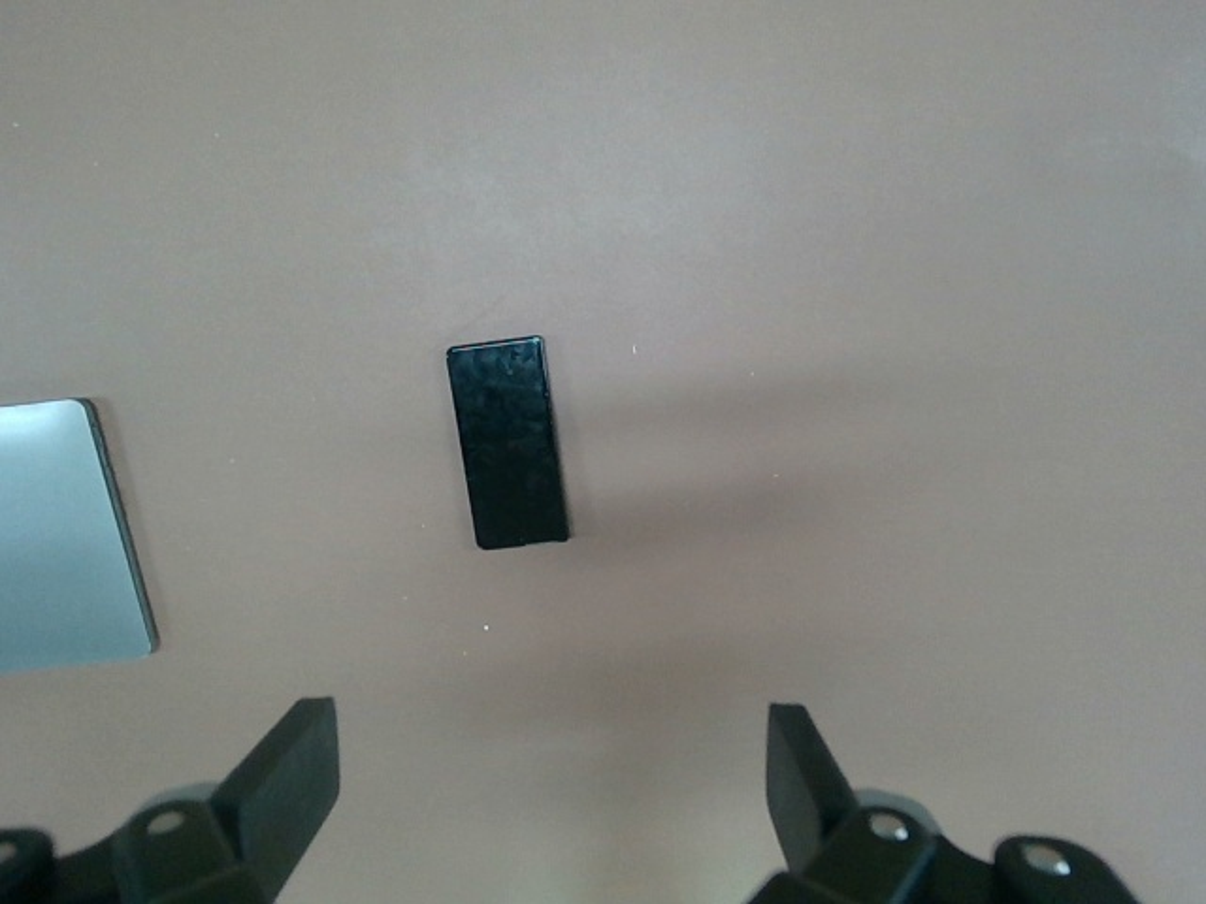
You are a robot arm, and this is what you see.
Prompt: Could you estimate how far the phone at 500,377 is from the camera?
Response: The depth is 544 mm.

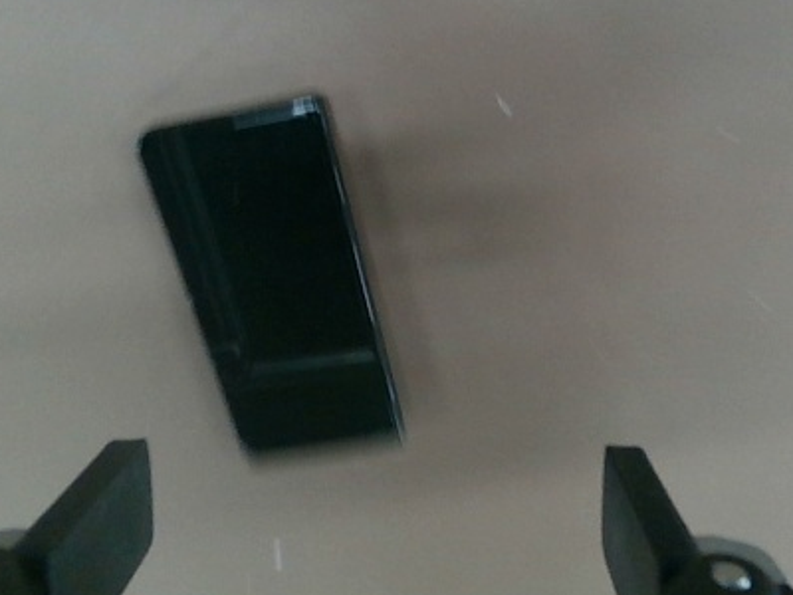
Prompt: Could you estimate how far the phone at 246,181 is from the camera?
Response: The depth is 295 mm.

